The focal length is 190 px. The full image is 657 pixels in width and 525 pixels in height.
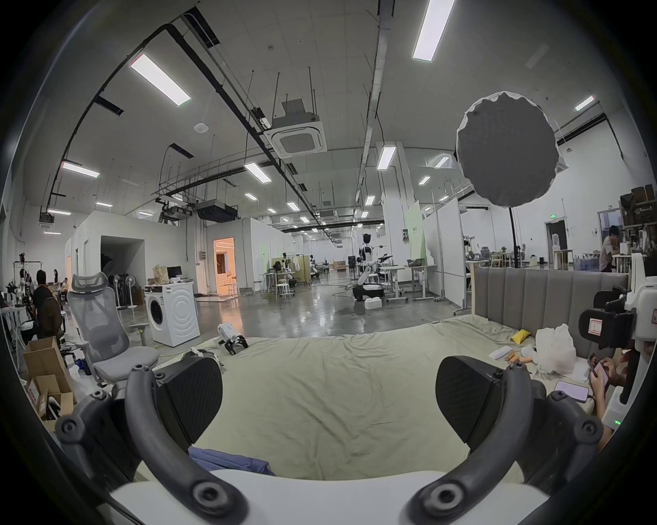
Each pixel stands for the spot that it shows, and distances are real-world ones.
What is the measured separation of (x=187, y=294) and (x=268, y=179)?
3813 mm

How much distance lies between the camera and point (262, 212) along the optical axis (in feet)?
26.034

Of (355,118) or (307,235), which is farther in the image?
(307,235)

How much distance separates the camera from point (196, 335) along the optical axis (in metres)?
2.311

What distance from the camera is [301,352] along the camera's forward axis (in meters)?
1.005

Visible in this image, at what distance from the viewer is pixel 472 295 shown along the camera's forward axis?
117.1 centimetres

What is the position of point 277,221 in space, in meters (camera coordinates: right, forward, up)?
(-2.197, 7.937, 1.741)

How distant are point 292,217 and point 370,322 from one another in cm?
624.7

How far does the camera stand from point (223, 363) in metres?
0.858

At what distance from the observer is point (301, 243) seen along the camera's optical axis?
7.941 metres

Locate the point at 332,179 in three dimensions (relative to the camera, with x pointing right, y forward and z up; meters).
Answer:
(0.145, 7.953, 3.632)

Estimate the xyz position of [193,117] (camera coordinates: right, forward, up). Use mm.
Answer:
(-3696, 3405, 3985)

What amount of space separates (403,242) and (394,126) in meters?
3.855

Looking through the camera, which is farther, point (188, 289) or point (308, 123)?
point (308, 123)

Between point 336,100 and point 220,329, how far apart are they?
5571 millimetres

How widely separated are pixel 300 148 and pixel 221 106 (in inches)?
111.77

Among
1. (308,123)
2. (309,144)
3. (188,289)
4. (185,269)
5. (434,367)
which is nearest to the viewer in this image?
(434,367)

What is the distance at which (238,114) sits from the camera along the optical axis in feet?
8.092

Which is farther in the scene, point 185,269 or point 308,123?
point 185,269

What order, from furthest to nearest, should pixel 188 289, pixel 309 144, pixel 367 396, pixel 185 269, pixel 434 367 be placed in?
pixel 185 269 > pixel 309 144 > pixel 188 289 > pixel 434 367 > pixel 367 396

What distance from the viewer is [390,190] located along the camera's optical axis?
245.73 inches

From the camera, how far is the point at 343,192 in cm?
824.3

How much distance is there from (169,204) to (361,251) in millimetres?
7149
